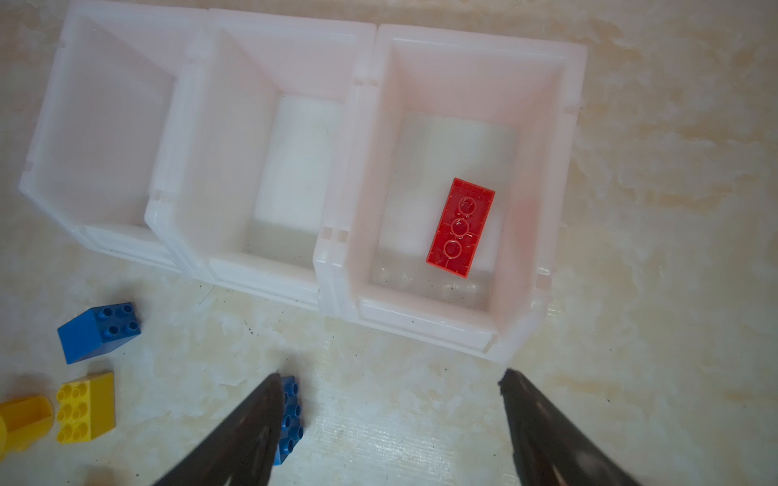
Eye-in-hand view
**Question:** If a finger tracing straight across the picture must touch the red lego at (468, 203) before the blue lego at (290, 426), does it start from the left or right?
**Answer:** Right.

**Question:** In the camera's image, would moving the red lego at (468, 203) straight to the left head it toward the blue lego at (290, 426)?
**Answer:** Yes.

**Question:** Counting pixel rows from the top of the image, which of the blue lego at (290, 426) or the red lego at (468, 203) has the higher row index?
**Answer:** The blue lego.

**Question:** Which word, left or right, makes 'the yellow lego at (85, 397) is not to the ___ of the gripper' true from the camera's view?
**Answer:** Right.

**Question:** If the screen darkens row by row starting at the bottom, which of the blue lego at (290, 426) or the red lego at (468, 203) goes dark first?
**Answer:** The blue lego.

